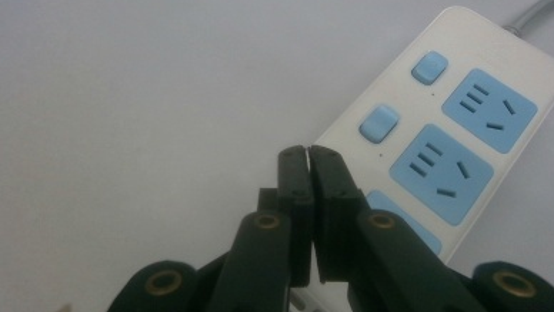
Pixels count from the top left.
> Tell me how far into the scene the spot at (253,46) sits, measured from the camera. [mm]
191 mm
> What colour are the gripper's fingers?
The gripper's fingers are black.
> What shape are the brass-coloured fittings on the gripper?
Round, like rings
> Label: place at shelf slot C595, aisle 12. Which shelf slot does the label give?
The label gives shelf slot C595.
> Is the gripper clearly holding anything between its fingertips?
No, the fingertips are together and nothing can be seen held between them.
> The white power strip at (470,116) and the spot at (166,133): which is further from the camera?
the spot at (166,133)
